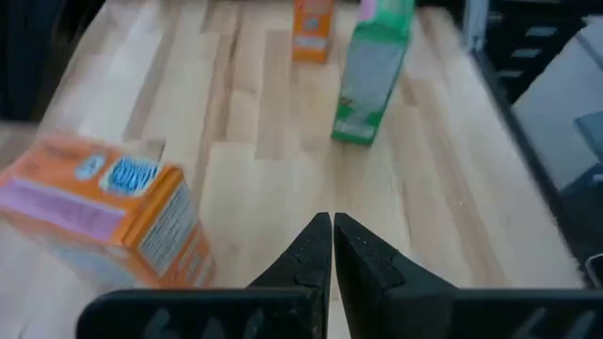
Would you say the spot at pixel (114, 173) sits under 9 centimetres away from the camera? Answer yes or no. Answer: No.
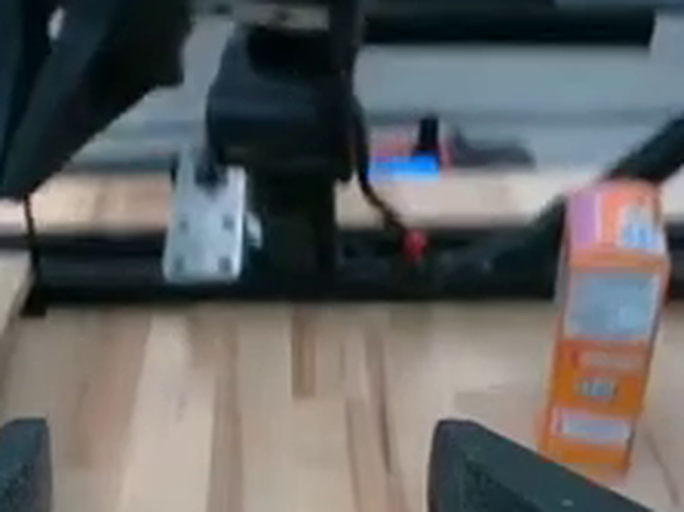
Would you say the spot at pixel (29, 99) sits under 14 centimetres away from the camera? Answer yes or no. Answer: No.
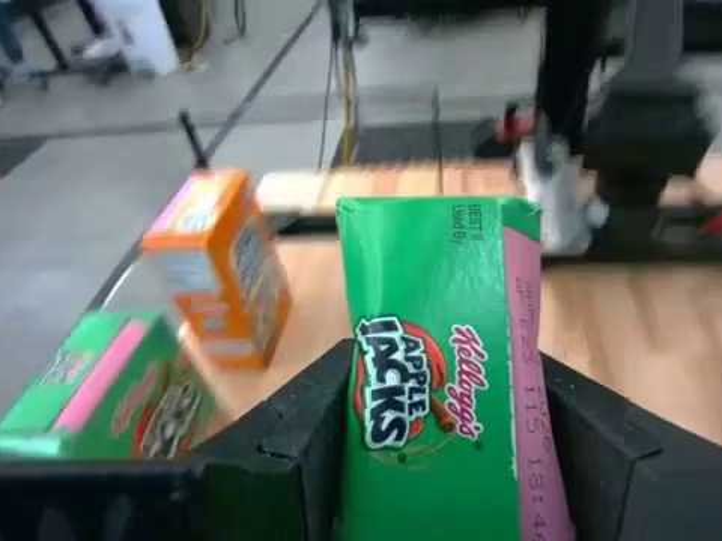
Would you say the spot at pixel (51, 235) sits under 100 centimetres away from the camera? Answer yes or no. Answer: No.
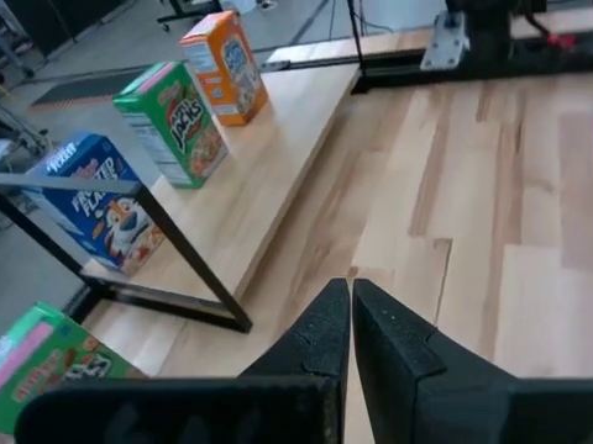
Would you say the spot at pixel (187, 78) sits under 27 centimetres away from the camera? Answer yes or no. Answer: No.
